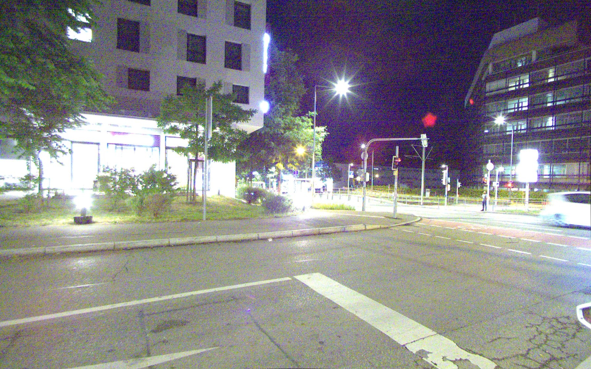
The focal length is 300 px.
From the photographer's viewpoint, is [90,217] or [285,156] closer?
[90,217]

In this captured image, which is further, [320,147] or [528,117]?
[528,117]

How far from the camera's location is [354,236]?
335 inches

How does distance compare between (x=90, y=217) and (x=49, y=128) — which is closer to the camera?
(x=90, y=217)

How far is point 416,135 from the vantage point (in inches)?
964

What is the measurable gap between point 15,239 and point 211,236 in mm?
3732

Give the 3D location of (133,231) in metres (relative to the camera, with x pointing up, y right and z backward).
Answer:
(-1.02, -3.91, -7.21)

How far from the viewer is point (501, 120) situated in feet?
183

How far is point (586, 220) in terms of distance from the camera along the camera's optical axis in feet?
41.7

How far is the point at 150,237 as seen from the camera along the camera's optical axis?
268 inches

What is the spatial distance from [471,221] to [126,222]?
13605mm

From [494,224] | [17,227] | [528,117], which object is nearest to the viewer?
[17,227]

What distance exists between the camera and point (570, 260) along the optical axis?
6.45 metres

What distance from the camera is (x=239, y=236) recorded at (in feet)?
25.4

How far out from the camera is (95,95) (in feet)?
25.1

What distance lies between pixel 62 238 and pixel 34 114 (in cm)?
497

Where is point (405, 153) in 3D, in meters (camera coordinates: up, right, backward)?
(3.97, 13.28, -37.26)

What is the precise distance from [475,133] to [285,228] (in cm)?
6415

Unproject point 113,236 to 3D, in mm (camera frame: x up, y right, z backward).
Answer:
(-1052, -4005, -6590)

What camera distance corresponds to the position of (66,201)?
39.1 feet

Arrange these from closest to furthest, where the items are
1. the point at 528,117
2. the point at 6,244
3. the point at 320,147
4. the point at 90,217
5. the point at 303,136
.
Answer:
the point at 6,244 → the point at 90,217 → the point at 303,136 → the point at 320,147 → the point at 528,117

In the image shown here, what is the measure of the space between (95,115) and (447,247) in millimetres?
17701

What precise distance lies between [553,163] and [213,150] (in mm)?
63590
